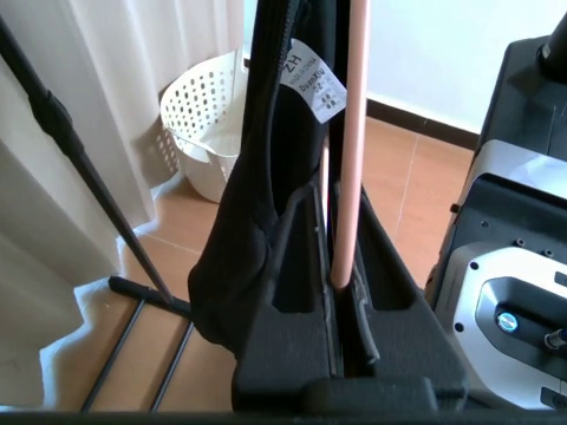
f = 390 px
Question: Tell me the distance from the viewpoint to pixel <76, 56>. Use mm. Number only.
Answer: 741

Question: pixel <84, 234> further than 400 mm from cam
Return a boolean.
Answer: true

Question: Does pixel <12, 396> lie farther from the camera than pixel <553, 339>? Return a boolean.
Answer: true

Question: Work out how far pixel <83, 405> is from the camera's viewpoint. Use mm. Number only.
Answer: 1042

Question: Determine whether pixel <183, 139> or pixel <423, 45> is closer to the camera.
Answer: pixel <183, 139>

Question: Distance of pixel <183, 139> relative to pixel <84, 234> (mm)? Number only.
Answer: 377

